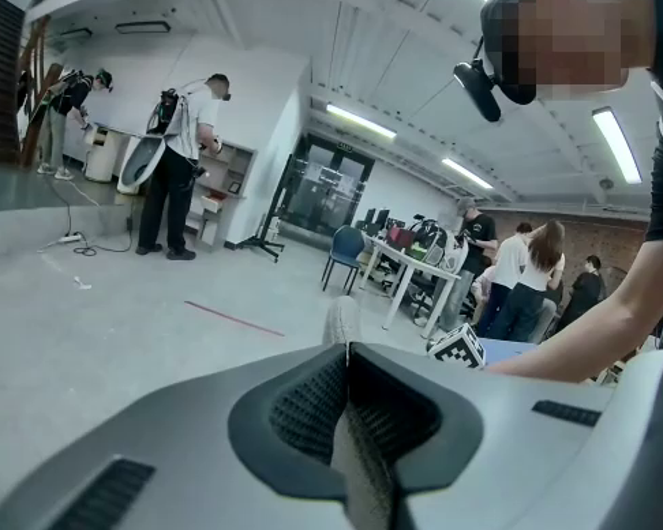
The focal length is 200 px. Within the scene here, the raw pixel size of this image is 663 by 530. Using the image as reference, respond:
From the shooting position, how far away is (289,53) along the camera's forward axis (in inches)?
79.01

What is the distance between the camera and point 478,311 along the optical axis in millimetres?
2881

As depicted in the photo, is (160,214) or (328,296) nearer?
(160,214)

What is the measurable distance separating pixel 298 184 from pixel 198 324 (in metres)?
4.104

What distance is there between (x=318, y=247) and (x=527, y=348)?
4550 millimetres

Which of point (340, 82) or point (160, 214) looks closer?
point (160, 214)

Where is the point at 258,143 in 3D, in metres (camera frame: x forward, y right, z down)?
(2.323, -0.960, -1.533)

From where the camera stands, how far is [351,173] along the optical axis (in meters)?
4.627

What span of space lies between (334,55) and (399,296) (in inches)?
124.22

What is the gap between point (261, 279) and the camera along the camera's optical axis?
2.184 meters

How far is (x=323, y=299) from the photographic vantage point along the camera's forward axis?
7.570 ft

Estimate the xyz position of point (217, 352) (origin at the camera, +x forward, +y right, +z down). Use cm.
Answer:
(106.7, -63.8, 49.8)

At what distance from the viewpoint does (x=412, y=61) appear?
1631mm

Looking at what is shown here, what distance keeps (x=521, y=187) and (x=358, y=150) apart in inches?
152.62

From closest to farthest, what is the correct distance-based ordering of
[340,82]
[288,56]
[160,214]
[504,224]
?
[160,214]
[288,56]
[340,82]
[504,224]

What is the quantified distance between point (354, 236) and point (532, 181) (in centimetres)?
378.0

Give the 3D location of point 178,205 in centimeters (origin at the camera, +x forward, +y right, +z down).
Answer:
(159.7, -139.1, -50.7)

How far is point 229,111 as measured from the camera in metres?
2.169

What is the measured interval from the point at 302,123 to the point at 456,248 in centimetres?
360.1

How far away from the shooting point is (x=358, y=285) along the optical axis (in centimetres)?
330.4

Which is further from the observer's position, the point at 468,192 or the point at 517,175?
the point at 468,192

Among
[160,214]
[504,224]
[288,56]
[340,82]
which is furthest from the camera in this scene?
[504,224]

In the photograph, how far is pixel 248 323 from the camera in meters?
1.429
